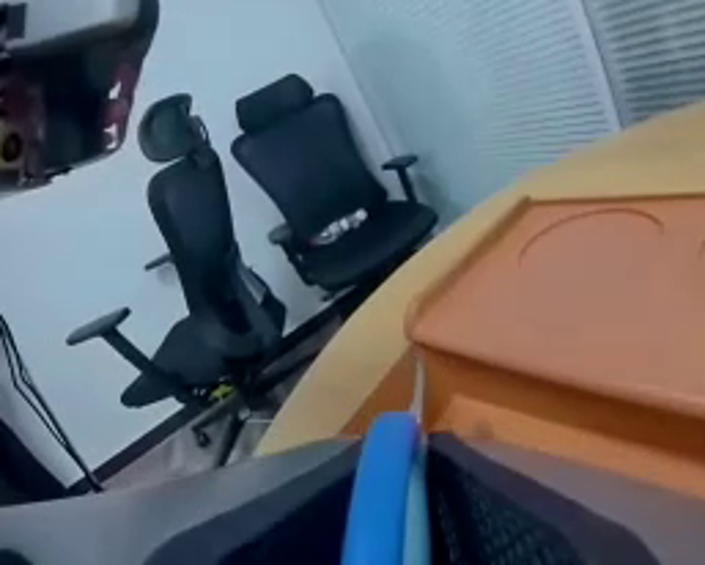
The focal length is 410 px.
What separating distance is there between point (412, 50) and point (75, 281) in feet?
5.241

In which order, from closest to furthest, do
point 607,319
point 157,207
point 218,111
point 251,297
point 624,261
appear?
point 607,319 → point 624,261 → point 157,207 → point 251,297 → point 218,111

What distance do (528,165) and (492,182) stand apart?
19.8cm

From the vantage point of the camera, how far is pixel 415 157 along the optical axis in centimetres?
153.1

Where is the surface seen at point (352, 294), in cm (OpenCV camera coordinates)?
(-0.1, 5.7, 186.9)

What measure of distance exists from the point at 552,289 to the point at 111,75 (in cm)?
26.7

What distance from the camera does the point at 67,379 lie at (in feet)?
5.535

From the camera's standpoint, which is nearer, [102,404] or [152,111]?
[152,111]

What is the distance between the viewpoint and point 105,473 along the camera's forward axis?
1.817 meters

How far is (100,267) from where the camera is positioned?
1.626 metres

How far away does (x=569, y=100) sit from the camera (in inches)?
32.61

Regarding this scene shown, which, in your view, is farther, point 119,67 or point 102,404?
point 102,404

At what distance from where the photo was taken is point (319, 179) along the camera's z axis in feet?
5.736

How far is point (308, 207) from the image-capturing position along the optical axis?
5.753 ft

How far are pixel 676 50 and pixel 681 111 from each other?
237 mm

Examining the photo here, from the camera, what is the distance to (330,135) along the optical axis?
5.682ft

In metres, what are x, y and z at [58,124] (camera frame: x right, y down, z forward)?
(-0.175, -0.087, 0.210)

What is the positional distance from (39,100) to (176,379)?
4.084 ft

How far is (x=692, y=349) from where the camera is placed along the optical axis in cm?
12.6

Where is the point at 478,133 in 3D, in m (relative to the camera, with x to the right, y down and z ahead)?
(0.388, -0.464, 1.191)

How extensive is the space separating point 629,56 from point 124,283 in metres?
1.888

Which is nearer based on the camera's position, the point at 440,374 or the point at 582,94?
the point at 440,374

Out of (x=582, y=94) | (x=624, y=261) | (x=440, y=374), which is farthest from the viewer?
(x=582, y=94)
